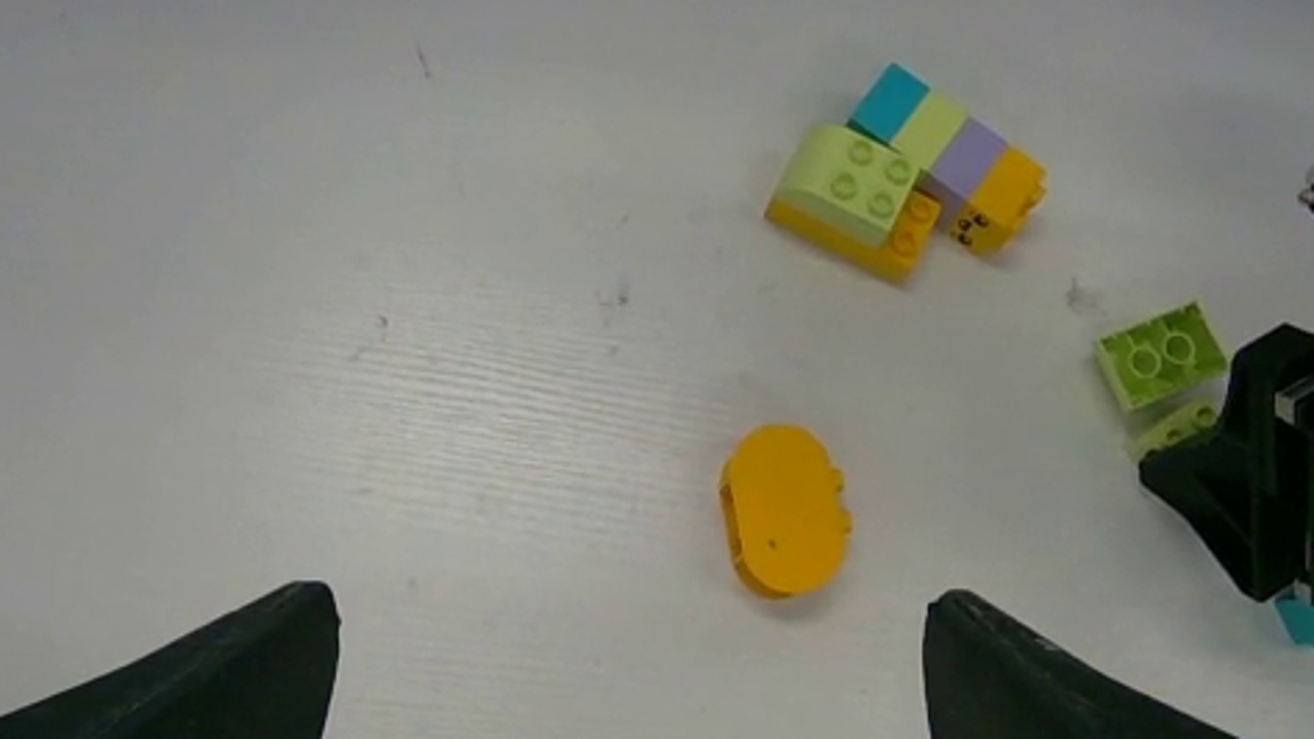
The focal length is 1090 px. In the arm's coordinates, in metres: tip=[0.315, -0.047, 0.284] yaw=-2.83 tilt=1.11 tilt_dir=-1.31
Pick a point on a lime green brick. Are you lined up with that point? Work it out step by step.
Lime green brick: at (1162, 356)
Going straight down, the gripper lands at: (575, 692)
Gap right in the picture ≈ 0.228 m
Gap up in the picture ≈ 0.130 m
Picture right, in the arm's axes = (cos(yaw), sin(yaw)) = (cos(-2.83), sin(-2.83)) = (-0.952, -0.307)
Picture up, in the arm's axes = (-sin(yaw), cos(yaw)) = (0.307, -0.952)
Move = gap right × picture right + gap up × picture up = 0.228 × (-0.952, -0.307) + 0.130 × (0.307, -0.952) = (-0.177, -0.194) m
New position = tip + move = (0.315, -0.047) + (-0.177, -0.194) = (0.138, -0.241) m
Length of the move = √((-0.177)² + (-0.194)²) = 0.263 m
Lined up (within 0.02 m)? 0.263 ≥ 0.02, so no
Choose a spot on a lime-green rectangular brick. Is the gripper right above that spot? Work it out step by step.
Lime-green rectangular brick: at (1176, 426)
Going straight down, the gripper lands at: (575, 692)
Gap right in the picture ≈ 0.235 m
Gap up in the picture ≈ 0.104 m
Picture right, in the arm's axes = (cos(yaw), sin(yaw)) = (cos(-2.83), sin(-2.83)) = (-0.952, -0.307)
Picture up, in the arm's axes = (-sin(yaw), cos(yaw)) = (0.307, -0.952)
Move = gap right × picture right + gap up × picture up = 0.235 × (-0.952, -0.307) + 0.104 × (0.307, -0.952) = (-0.192, -0.171) m
New position = tip + move = (0.315, -0.047) + (-0.192, -0.171) = (0.123, -0.218) m
Length of the move = √((-0.192)² + (-0.171)²) = 0.257 m
Lined up (within 0.02 m)? 0.257 ≥ 0.02, so no
